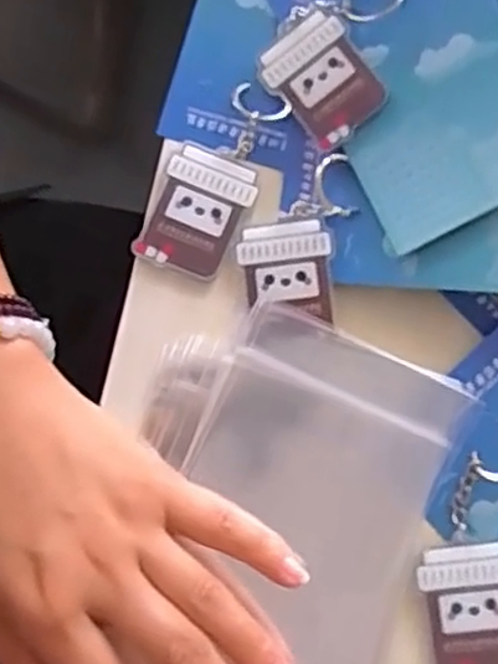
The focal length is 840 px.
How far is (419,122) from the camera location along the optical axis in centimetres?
33.4

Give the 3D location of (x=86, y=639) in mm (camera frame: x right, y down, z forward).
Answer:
(-55, 103, 291)

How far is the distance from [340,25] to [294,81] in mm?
30

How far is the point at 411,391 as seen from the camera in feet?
1.109

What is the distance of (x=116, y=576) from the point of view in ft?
0.973

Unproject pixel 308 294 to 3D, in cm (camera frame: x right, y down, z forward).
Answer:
(2.4, -1.5, 34.1)

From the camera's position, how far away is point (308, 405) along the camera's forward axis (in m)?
0.347

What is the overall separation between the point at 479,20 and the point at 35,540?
0.843 ft

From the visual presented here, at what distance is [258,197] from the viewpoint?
1.143ft

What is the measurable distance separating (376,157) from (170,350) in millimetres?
115

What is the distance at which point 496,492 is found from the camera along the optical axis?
13.09 inches

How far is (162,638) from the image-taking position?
11.47 inches

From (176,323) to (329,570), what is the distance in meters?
0.116

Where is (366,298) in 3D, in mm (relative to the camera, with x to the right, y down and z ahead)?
(48, -14, 343)

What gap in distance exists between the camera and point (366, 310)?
0.342m

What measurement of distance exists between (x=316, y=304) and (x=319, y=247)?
0.077 ft

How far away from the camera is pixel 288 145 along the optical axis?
351 mm

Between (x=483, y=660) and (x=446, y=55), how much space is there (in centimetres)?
23.7

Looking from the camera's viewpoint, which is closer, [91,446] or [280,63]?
[91,446]
